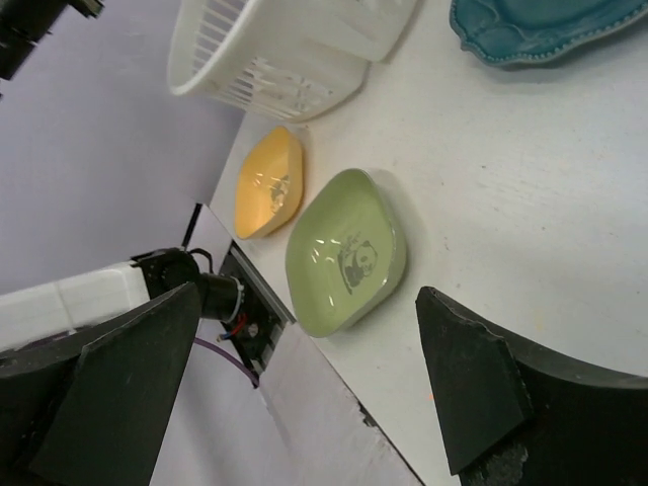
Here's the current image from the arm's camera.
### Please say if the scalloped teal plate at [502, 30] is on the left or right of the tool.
Right

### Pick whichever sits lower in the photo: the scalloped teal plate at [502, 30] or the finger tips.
The finger tips

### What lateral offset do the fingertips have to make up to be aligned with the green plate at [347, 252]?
Right by 29 mm

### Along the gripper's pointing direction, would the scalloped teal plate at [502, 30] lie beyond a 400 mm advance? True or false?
False

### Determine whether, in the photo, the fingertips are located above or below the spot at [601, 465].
Above

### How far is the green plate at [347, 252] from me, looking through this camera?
407 mm

